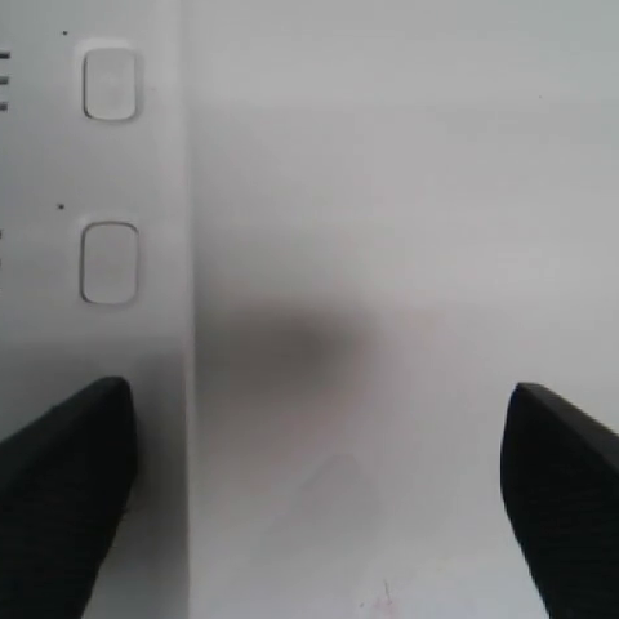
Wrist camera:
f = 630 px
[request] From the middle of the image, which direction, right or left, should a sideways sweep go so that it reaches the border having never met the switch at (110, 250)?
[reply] right
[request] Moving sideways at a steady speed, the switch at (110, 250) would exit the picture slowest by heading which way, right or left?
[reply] right
